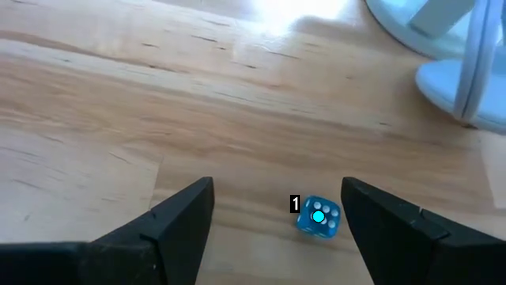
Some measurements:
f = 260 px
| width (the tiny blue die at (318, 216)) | 18 mm. |
